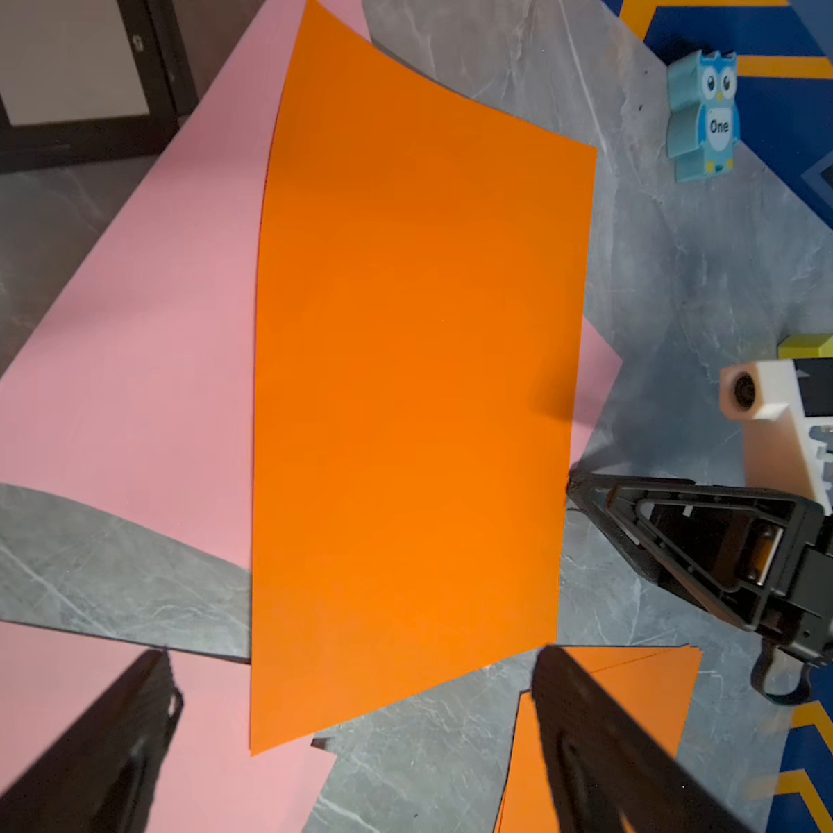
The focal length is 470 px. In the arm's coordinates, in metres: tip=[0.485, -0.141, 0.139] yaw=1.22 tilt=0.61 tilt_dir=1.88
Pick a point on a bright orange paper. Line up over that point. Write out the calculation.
Bright orange paper: pixel (424, 221)
Spot straight below the gripper: (222, 506)
Error right in the image ≈ 0.103 m
Error up in the image ≈ 0.123 m
Image right, in the arm's axes = (cos(yaw), sin(yaw)) = (cos(1.22), sin(1.22)) = (0.344, 0.939)
Image up, in the arm's axes = (-sin(yaw), cos(yaw)) = (-0.939, 0.344)
Move = error right × image right + error up × image up = 0.103 × (0.344, 0.939) + 0.123 × (-0.939, 0.344) = (-0.080, 0.139) m
Goal = tip + move = (0.485, -0.141) + (-0.080, 0.139) = (0.405, -0.002) m
Distance to move = √((-0.080)² + 0.139²) = 0.160 m
Lined up already (within 0.02 m)? 0.160 ≥ 0.02, so no
